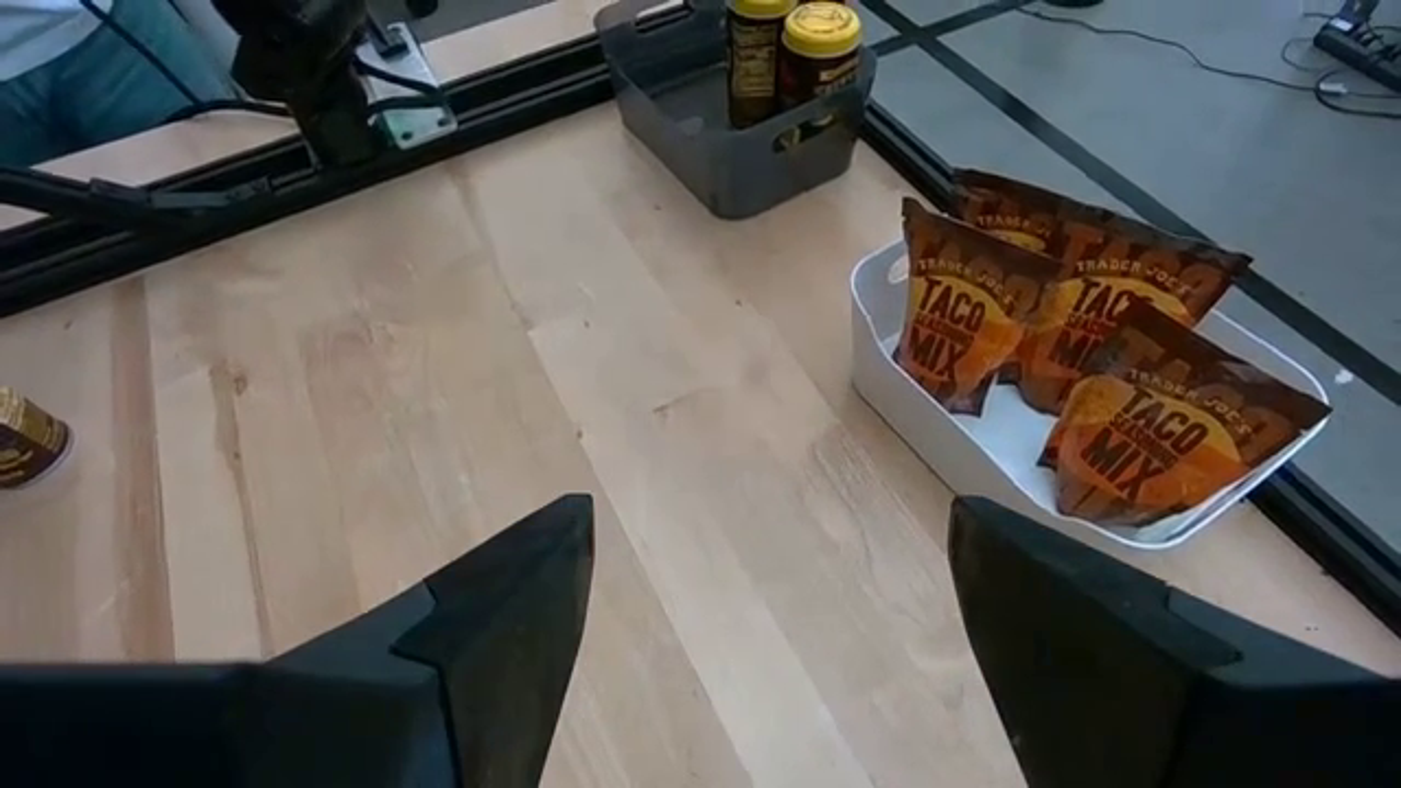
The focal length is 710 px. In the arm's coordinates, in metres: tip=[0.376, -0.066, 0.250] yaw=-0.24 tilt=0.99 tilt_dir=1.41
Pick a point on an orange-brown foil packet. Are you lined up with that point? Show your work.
Orange-brown foil packet: at (1130, 261)
Going straight down, the gripper lands at: (795, 769)
Error right in the picture ≈ 0.171 m
Error up in the picture ≈ 0.192 m
Picture right, in the arm's axes = (cos(yaw), sin(yaw)) = (cos(-0.24), sin(-0.24)) = (0.971, -0.238)
Picture up, in the arm's axes = (-sin(yaw), cos(yaw)) = (0.238, 0.971)
Move = error right × picture right + error up × picture up = 0.171 × (0.971, -0.238) + 0.192 × (0.238, 0.971) = (0.212, 0.146) m
Goal = tip + move = (0.376, -0.066) + (0.212, 0.146) = (0.588, 0.080) m
Distance to move = √(0.212² + 0.146²) = 0.257 m
Lined up (within 0.02 m)? 0.257 ≥ 0.02, so no
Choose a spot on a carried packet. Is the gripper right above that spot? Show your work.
Carried packet: at (1178, 416)
Going straight down, the gripper lands at: (795, 769)
Error right in the picture ≈ 0.175 m
Error up in the picture ≈ 0.120 m
Picture right, in the arm's axes = (cos(yaw), sin(yaw)) = (cos(-0.24), sin(-0.24)) = (0.971, -0.238)
Picture up, in the arm's axes = (-sin(yaw), cos(yaw)) = (0.238, 0.971)
Move = error right × picture right + error up × picture up = 0.175 × (0.971, -0.238) + 0.120 × (0.238, 0.971) = (0.198, 0.075) m
Goal = tip + move = (0.376, -0.066) + (0.198, 0.075) = (0.574, 0.009) m
Distance to move = √(0.198² + 0.075²) = 0.212 m
Lined up (within 0.02 m)? 0.212 ≥ 0.02, so no
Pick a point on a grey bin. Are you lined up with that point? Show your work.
Grey bin: at (740, 174)
Going straight down, the gripper lands at: (795, 769)
Error right in the picture ≈ -0.009 m
Error up in the picture ≈ 0.353 m
Picture right, in the arm's axes = (cos(yaw), sin(yaw)) = (cos(-0.24), sin(-0.24)) = (0.971, -0.238)
Picture up, in the arm's axes = (-sin(yaw), cos(yaw)) = (0.238, 0.971)
Move = error right × picture right + error up × picture up = -0.009 × (0.971, -0.238) + 0.353 × (0.238, 0.971) = (0.075, 0.345) m
Goal = tip + move = (0.376, -0.066) + (0.075, 0.345) = (0.451, 0.279) m
Distance to move = √(0.075² + 0.345²) = 0.353 m
Lined up (within 0.02 m)? 0.353 ≥ 0.02, so no
